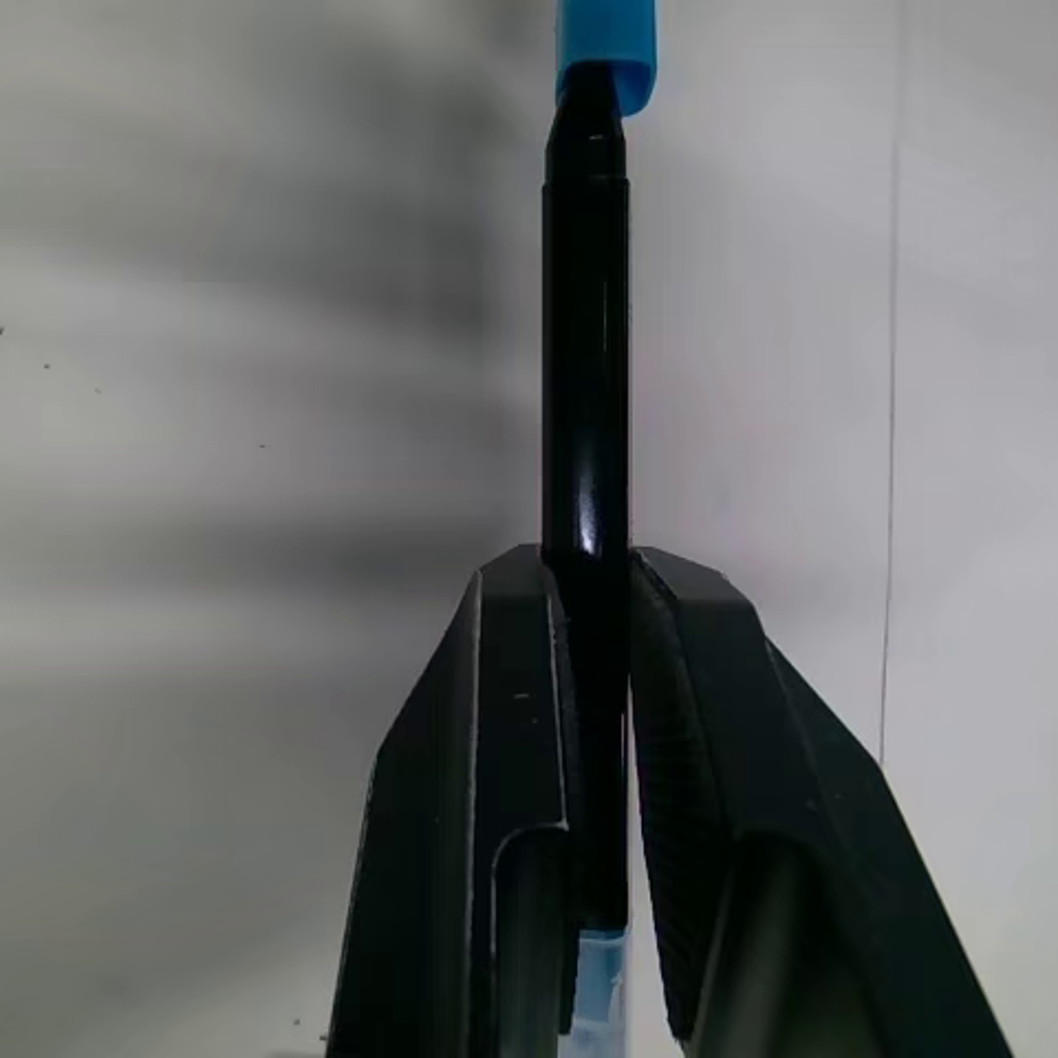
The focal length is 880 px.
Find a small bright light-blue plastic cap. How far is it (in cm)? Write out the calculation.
Location: (600, 31)
Edges: (558, 58), (655, 58)
Apparent size = 655 − 558 = 97 px
Actual size ≈ 1.1 cm
Distance from the camera = focal length × actual size ÷ apparent size = 880 × 1.1 ÷ 97 = 10.0 cm
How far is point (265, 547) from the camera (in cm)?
13.9
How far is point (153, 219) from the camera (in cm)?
13.2
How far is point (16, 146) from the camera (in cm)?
12.1
